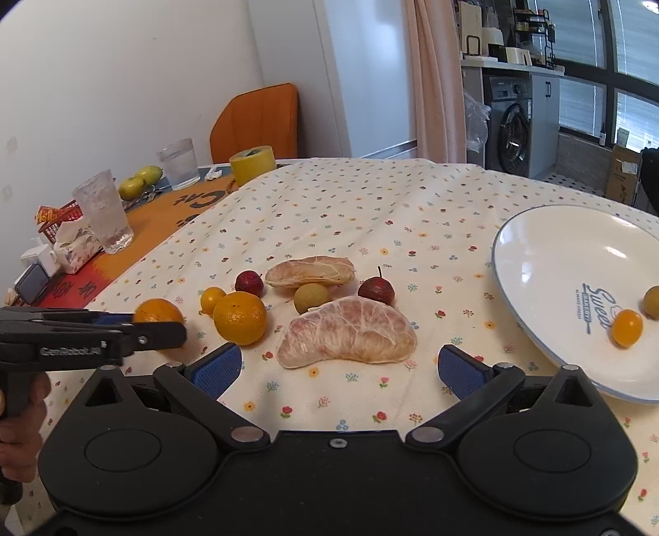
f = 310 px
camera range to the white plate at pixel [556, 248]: 21.8 cm.
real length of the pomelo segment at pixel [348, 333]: 8.4 cm.
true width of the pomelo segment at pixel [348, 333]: 4.2 cm.
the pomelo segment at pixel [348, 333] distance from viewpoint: 19.3 cm.
